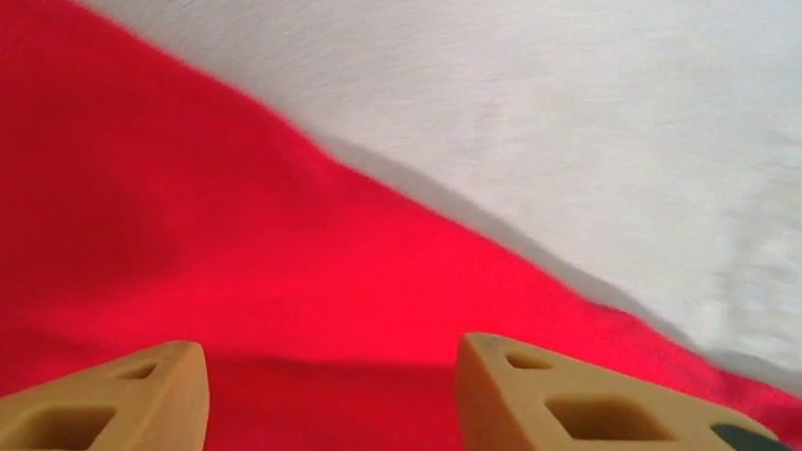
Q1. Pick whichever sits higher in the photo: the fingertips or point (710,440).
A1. The fingertips.

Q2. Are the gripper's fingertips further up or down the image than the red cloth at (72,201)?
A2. Down.

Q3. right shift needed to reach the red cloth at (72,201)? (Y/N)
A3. N.

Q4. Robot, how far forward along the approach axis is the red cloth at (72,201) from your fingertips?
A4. 26 millimetres.

